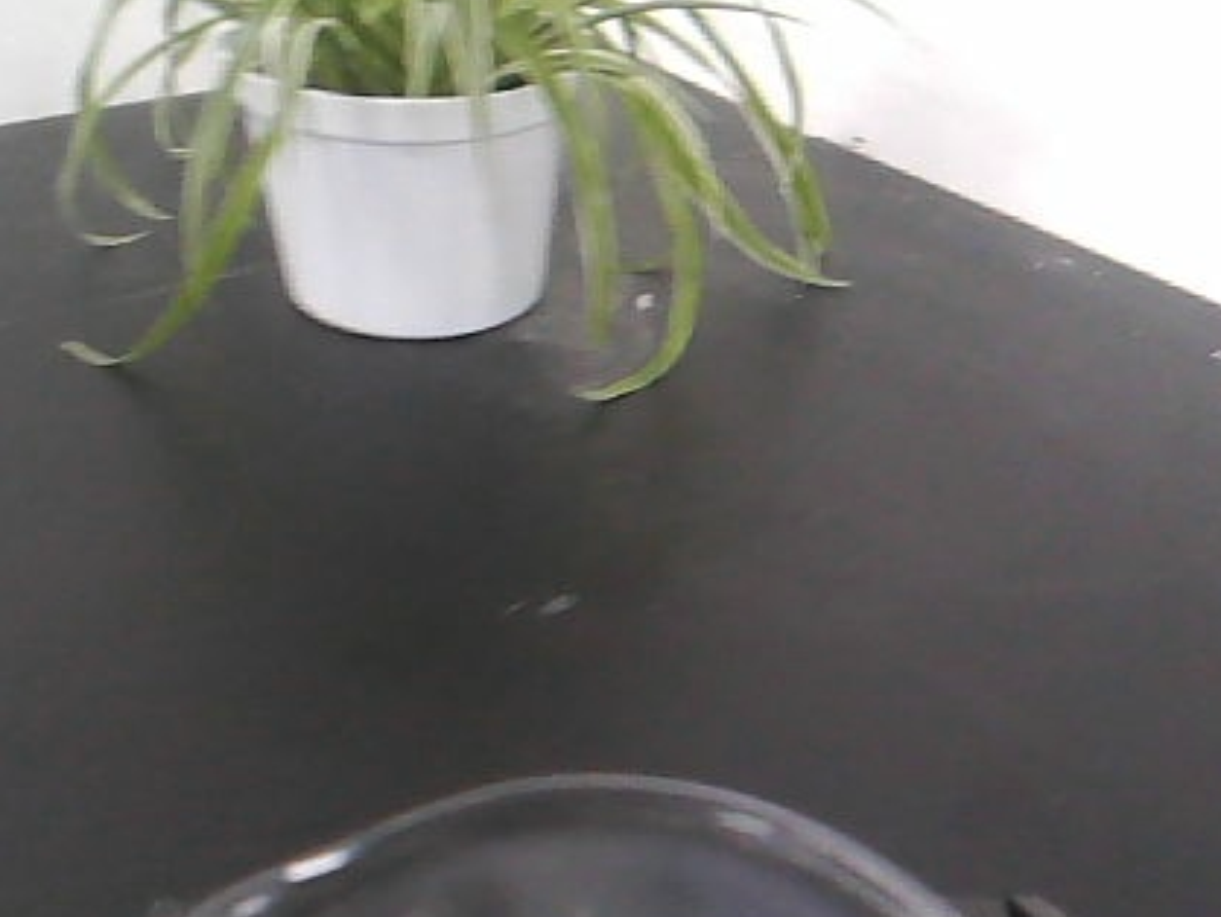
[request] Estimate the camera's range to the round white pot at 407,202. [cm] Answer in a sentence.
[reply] The camera sees the round white pot at 407,202 at a depth of 70.4 centimeters.
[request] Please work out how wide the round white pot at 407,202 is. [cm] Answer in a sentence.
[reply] The round white pot at 407,202 has a width of 14.7 centimeters.
